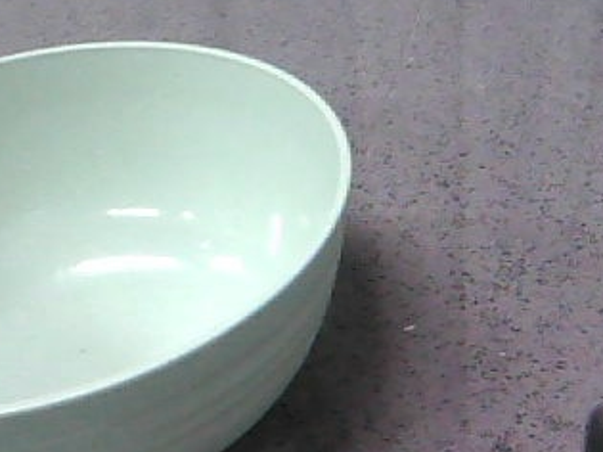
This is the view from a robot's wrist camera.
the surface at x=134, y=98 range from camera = 15in
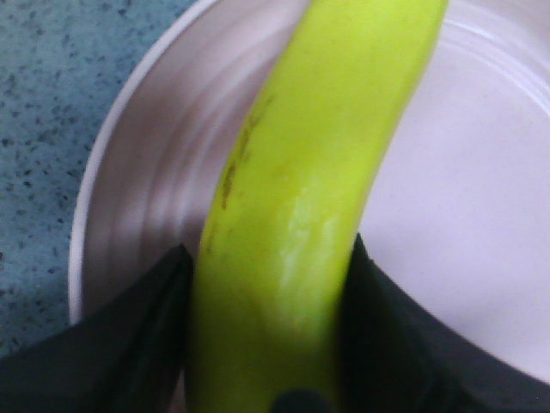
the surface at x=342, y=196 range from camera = 4in
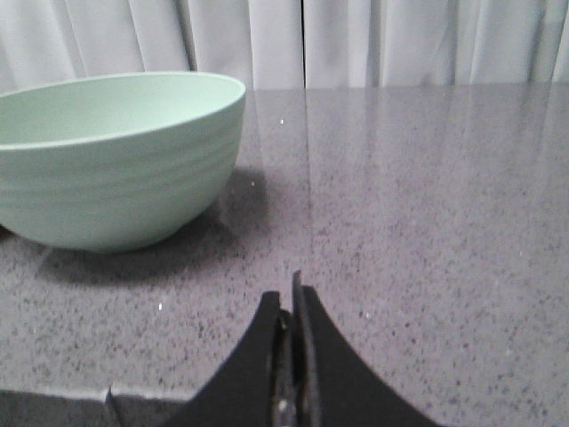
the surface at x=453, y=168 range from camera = 16in
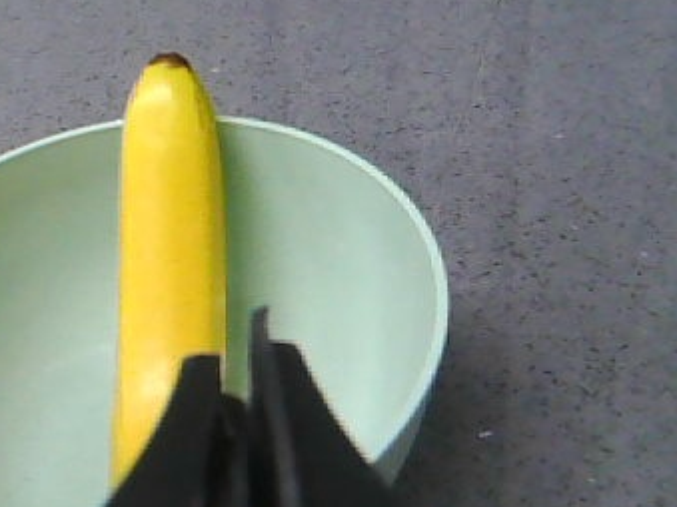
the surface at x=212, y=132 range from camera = 14in
